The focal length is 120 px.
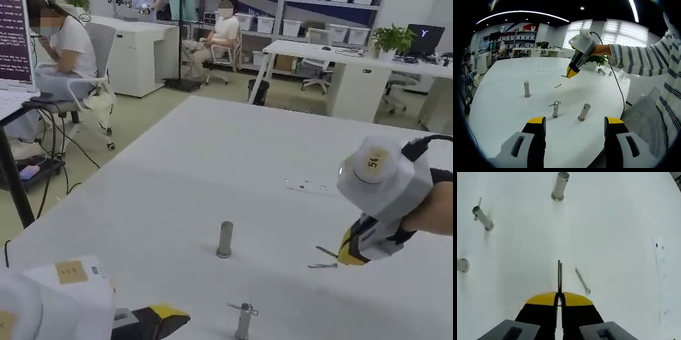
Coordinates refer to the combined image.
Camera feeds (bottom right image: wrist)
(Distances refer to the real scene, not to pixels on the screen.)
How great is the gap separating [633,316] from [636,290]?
0.06 m

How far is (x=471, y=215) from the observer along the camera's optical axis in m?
0.18

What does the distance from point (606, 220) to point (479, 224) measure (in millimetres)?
259

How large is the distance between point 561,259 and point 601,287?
94 millimetres

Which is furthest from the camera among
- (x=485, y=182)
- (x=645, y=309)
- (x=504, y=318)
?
(x=645, y=309)

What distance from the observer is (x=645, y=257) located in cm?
27.1

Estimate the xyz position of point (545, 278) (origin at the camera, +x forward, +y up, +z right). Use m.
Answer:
(0.202, -0.039, -0.039)

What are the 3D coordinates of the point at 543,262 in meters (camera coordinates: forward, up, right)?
(0.205, -0.012, -0.043)

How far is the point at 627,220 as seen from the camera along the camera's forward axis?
0.27 metres

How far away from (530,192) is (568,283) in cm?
19.1

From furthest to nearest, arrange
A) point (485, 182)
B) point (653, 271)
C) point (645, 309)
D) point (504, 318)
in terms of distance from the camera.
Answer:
point (653, 271), point (645, 309), point (485, 182), point (504, 318)

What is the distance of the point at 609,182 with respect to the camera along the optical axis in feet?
0.92

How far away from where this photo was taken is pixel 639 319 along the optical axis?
0.24 metres

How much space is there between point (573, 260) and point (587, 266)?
0.03m

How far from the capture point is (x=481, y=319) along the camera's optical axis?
0.16 m

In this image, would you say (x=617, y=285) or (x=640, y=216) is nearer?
(x=617, y=285)

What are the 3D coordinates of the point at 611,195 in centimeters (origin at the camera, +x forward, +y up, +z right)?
(27.1, 14.6, 11.0)

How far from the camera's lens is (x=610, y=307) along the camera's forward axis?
22.5 centimetres

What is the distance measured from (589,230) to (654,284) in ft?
0.78

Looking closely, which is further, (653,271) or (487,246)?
(653,271)

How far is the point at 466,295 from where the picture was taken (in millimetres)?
157

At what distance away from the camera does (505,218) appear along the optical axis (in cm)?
19.7
